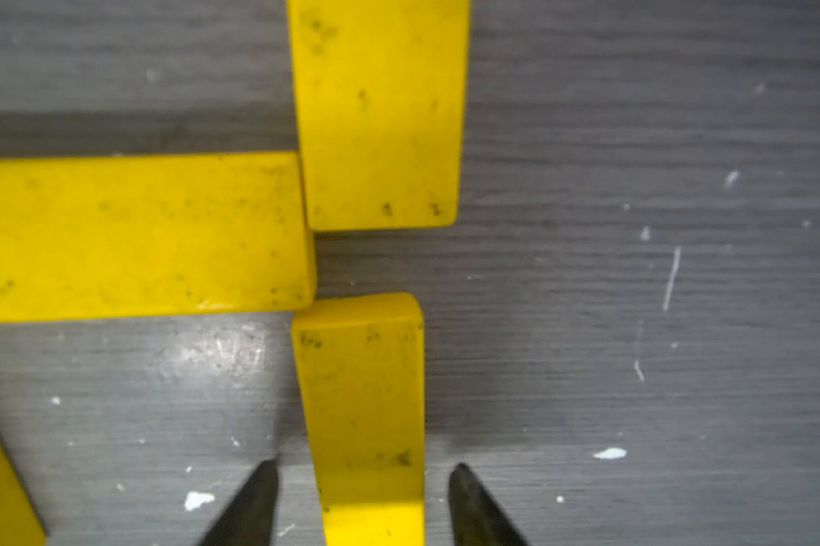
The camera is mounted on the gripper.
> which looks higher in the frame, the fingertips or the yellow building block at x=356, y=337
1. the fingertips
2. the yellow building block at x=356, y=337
2. the yellow building block at x=356, y=337
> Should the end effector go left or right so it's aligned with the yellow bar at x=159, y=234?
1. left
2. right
1. left
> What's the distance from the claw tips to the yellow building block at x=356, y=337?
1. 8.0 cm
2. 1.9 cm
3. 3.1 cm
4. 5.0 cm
4. 5.0 cm
